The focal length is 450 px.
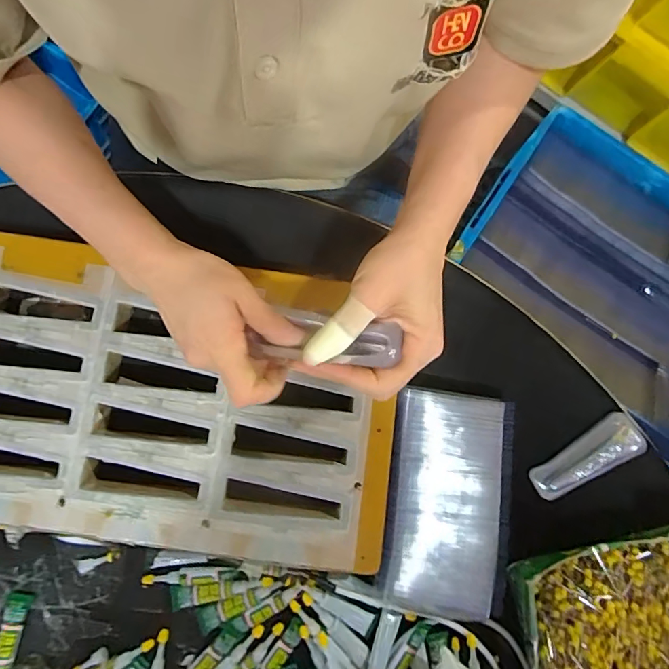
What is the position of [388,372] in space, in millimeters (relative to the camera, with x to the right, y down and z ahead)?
(30, 21, 269)

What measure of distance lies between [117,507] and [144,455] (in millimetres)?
43

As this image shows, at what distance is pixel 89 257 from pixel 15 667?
1.108ft

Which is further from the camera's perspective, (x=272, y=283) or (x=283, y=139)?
(x=272, y=283)

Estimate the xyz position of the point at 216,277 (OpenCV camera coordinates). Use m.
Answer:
(-0.079, -0.038, 0.285)

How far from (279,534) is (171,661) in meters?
0.145

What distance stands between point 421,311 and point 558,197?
462 millimetres

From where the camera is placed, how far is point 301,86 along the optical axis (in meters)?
0.217

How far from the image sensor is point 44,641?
14.75 inches

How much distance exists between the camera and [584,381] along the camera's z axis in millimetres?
442

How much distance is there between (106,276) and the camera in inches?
14.08

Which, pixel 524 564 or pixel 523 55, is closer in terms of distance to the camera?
pixel 523 55

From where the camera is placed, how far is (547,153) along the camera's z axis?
631 millimetres

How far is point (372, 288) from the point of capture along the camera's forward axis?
0.269m

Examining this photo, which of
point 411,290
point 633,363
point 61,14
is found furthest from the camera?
point 633,363

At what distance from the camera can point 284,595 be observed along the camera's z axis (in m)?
0.389

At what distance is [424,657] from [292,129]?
42.3cm

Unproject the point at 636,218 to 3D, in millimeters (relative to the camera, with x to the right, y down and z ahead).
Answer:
(423, -167, 655)

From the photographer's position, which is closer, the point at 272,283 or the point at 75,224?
the point at 75,224

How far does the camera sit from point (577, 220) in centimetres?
65.6

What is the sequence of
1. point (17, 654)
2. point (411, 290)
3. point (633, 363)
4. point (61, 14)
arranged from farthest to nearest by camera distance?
point (633, 363)
point (17, 654)
point (411, 290)
point (61, 14)

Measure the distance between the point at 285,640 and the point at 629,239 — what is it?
2.074ft

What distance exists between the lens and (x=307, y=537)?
0.369m
